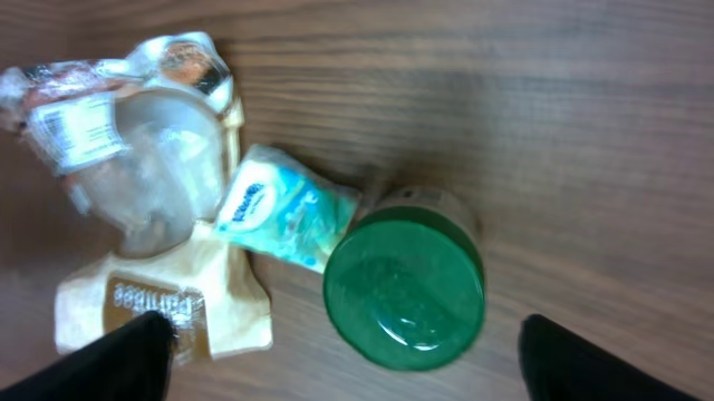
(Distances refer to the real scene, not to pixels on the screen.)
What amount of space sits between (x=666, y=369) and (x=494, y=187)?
0.138m

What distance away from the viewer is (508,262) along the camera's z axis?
8.36 inches

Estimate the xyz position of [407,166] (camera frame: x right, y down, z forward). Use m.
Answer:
(0.032, -0.019, 0.218)

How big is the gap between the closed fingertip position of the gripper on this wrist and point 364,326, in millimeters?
60

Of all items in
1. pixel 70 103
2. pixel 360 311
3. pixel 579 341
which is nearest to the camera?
pixel 579 341

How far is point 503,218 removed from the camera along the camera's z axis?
20.8 centimetres

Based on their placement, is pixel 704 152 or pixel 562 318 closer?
pixel 704 152

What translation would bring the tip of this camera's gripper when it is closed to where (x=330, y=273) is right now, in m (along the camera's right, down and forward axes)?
(-0.009, -0.004, 0.056)

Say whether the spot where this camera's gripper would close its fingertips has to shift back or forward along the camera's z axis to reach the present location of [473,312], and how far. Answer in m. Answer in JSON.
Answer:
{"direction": "forward", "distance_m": 0.042}

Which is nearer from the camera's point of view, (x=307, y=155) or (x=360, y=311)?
(x=360, y=311)

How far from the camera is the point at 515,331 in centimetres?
21.9

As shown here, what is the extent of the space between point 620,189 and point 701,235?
0.144 ft

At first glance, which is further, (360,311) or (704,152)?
(704,152)

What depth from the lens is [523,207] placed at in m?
0.204

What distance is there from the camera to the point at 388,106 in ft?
0.701

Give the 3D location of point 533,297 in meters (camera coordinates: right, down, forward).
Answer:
(0.106, 0.059, 0.212)

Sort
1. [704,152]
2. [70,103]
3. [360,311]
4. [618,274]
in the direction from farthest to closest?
1. [70,103]
2. [618,274]
3. [704,152]
4. [360,311]

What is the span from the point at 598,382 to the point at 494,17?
18.1 cm

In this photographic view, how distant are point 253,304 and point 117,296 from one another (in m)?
0.088

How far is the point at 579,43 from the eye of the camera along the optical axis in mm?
181

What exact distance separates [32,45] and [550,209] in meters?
0.389

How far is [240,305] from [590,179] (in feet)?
0.741

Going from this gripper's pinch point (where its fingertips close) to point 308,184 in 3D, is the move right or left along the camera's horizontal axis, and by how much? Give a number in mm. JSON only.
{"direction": "left", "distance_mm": 25}

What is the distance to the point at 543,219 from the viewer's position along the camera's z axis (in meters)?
0.202

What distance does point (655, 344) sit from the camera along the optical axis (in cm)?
19.9

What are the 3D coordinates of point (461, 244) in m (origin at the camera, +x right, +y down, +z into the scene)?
(0.041, 0.017, 0.137)

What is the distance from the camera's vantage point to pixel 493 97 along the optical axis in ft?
0.647
